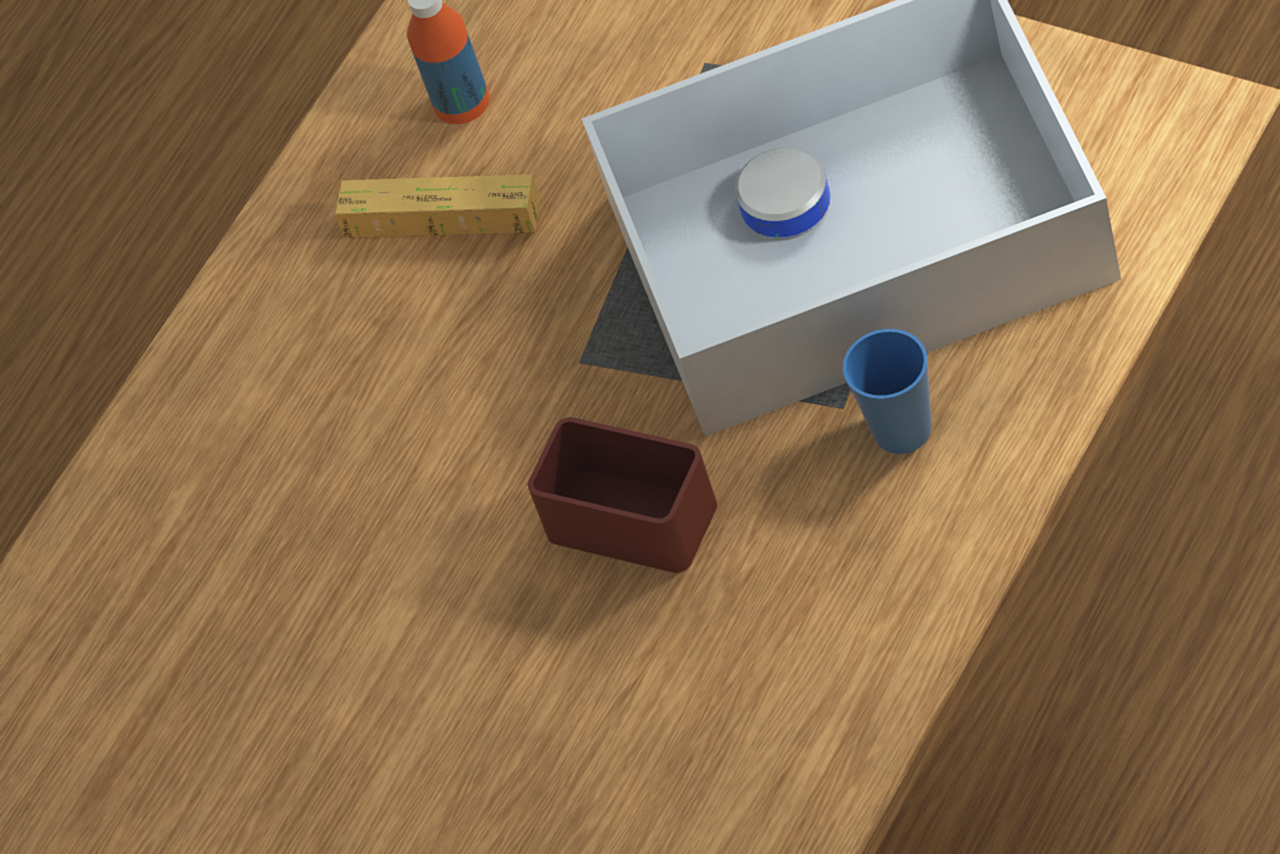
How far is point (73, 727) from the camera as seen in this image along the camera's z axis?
397.4cm

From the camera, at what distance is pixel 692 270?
4128 mm

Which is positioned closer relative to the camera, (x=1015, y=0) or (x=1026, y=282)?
(x=1026, y=282)

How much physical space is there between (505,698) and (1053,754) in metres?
0.85

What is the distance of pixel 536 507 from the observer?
155.30 inches

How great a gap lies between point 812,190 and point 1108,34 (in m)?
1.07

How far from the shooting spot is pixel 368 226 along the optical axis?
421.7 cm

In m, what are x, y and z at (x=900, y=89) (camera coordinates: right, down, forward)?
(0.244, -0.316, 4.197)

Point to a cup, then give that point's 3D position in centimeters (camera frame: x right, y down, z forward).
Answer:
(891, 388), at (22.3, -3.4, 397.4)

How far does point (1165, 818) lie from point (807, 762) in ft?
2.61

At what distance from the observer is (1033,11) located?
513.0cm

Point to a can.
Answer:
[782,192]

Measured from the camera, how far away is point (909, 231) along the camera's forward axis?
410.4 cm

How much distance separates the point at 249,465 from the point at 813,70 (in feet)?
2.08

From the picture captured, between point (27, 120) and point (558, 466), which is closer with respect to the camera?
point (558, 466)

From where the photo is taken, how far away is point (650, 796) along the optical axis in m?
3.81

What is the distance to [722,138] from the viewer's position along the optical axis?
417.4 cm

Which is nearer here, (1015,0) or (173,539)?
(173,539)

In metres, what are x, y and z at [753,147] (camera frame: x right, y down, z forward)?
(0.106, -0.262, 4.196)
